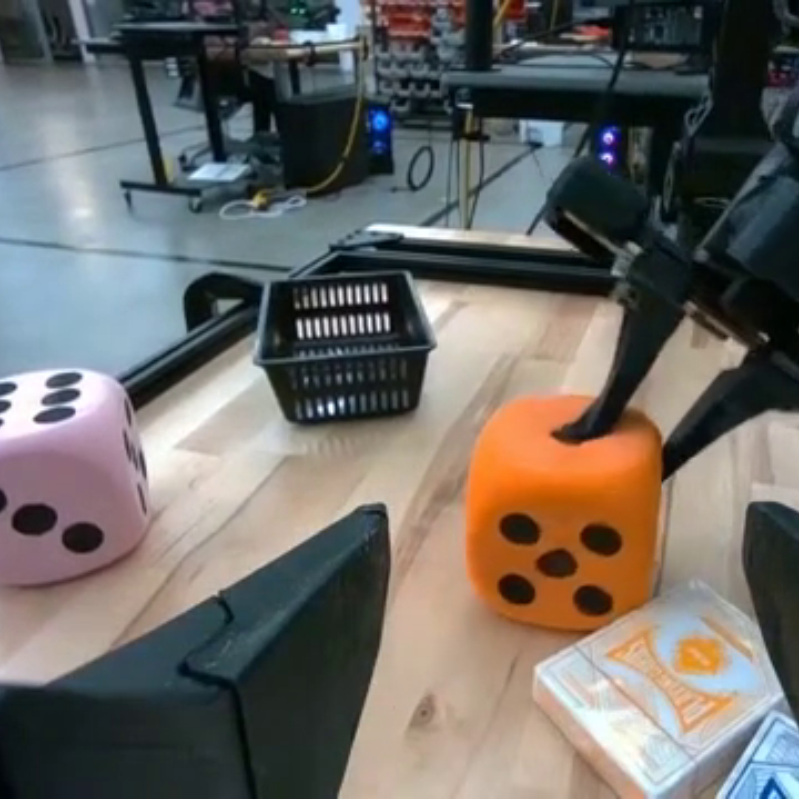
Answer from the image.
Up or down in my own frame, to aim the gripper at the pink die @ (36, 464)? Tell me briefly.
Shift down.
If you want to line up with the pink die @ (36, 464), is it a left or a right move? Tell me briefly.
For the pink die @ (36, 464), it's left.
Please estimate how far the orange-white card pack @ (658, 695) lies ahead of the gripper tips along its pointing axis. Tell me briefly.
It's 11.8cm.
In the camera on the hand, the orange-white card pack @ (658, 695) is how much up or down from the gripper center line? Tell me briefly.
You need 13.8cm down.
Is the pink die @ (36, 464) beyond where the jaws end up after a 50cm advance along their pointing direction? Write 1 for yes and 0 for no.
0
